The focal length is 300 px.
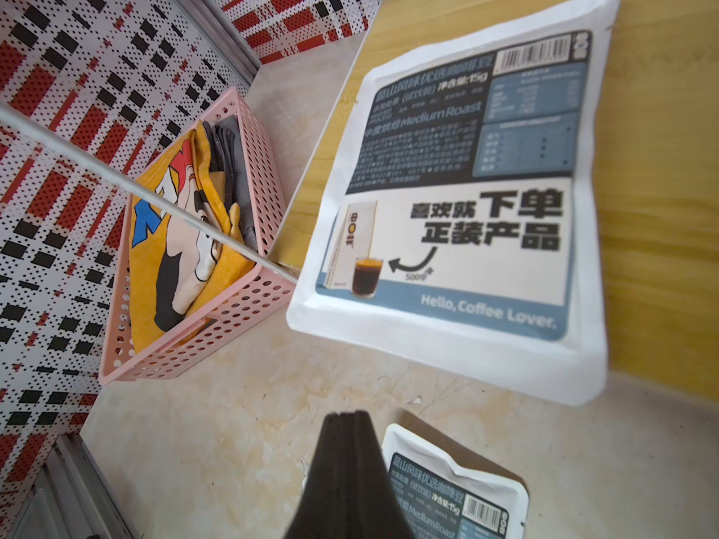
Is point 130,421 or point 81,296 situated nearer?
point 130,421

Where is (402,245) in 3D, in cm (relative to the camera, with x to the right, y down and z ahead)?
(1.5, -0.8, 10.6)

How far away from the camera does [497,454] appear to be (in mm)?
218

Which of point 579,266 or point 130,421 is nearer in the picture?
point 579,266

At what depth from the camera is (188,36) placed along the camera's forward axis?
56.0 cm

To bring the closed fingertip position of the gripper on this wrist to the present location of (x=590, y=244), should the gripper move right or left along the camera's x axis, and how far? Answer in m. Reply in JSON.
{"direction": "right", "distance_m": 0.064}

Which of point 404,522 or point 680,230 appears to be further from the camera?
point 680,230

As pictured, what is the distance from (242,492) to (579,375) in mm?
332

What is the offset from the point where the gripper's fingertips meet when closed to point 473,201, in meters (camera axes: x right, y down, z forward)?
(0.040, -0.070, 0.002)

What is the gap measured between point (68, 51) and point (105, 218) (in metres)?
0.233

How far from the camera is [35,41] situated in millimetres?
396

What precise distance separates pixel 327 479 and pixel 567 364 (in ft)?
0.203

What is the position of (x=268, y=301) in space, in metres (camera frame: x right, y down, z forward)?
(-0.102, 0.032, 0.333)

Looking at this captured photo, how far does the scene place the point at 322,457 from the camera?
7.8cm

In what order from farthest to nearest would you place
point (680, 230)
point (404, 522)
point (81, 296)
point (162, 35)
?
point (162, 35)
point (81, 296)
point (680, 230)
point (404, 522)

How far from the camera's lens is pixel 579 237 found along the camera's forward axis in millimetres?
83

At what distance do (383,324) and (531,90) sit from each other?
0.087 m

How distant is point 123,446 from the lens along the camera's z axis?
15.77 inches

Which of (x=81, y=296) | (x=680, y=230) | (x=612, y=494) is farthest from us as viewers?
(x=81, y=296)

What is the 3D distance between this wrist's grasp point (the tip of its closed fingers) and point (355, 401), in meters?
0.191

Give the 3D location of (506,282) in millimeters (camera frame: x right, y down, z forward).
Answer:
(40, 3, 86)

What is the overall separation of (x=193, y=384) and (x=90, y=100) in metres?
0.451

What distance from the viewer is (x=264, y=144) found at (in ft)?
1.518

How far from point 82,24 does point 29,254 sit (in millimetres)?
337

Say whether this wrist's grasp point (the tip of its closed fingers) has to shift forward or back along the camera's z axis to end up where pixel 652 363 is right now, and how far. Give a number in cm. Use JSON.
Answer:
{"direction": "back", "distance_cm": 1.9}

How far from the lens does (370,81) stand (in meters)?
0.149

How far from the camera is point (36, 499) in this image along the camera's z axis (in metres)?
0.444
